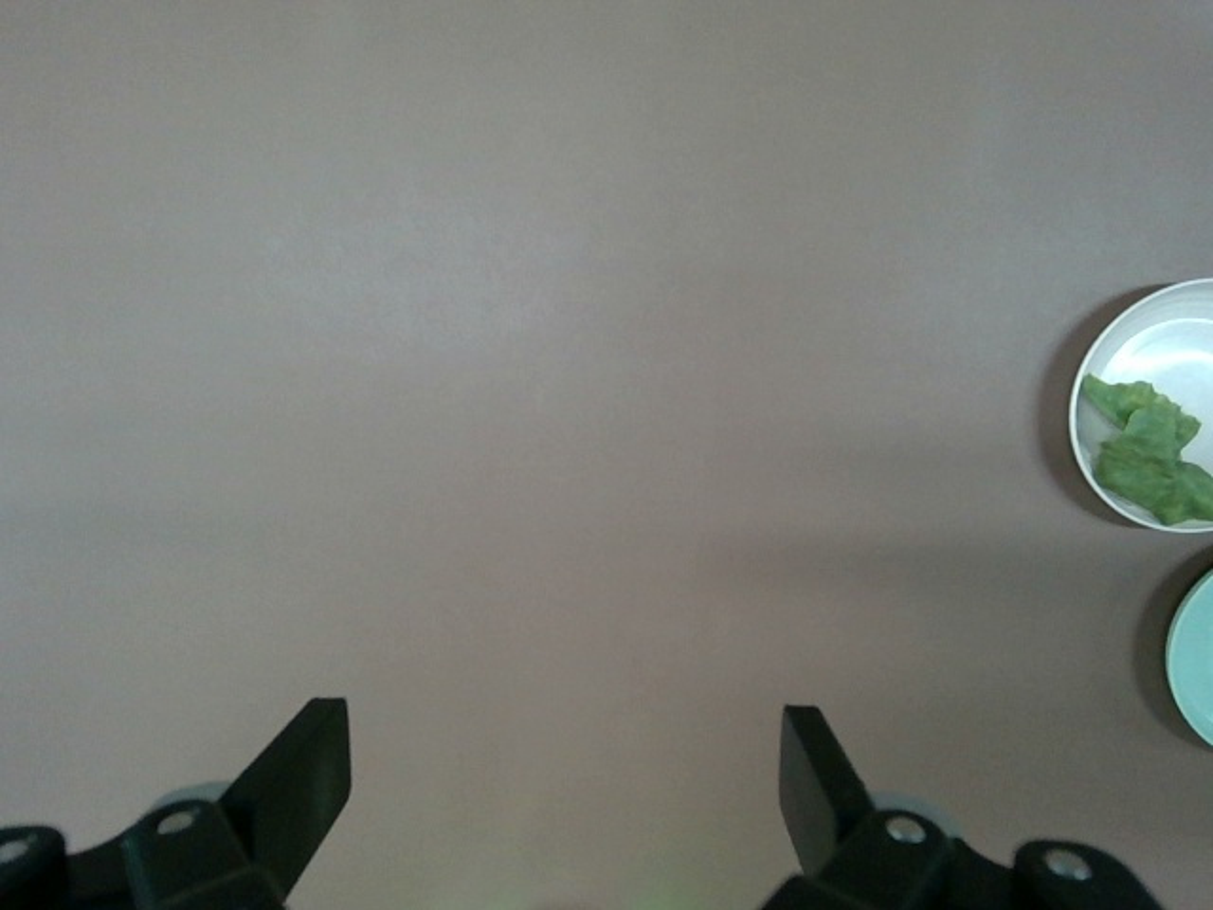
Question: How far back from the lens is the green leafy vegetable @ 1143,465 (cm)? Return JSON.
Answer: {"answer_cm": 56.9}

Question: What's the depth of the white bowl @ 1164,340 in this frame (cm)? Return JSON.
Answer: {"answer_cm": 57.5}

